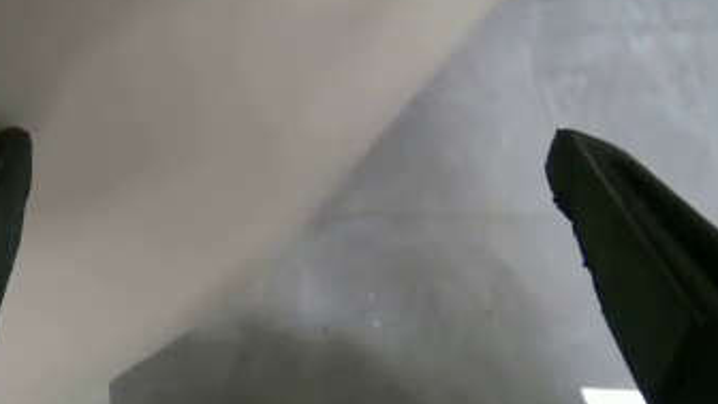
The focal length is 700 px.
Distance from the spot at pixel (x=522, y=101) to the spot at pixel (x=586, y=35)?
A: 5 in B: 2 in C: 10 in D: 3 in
-> D
Distance from the spot at pixel (x=484, y=306) to the spot at pixel (x=407, y=319)?
A: 1 in B: 2 in C: 3 in
-> C
Distance from the spot at pixel (x=353, y=270) to the spot at pixel (x=460, y=212)?
A: 5 in B: 9 in
-> A
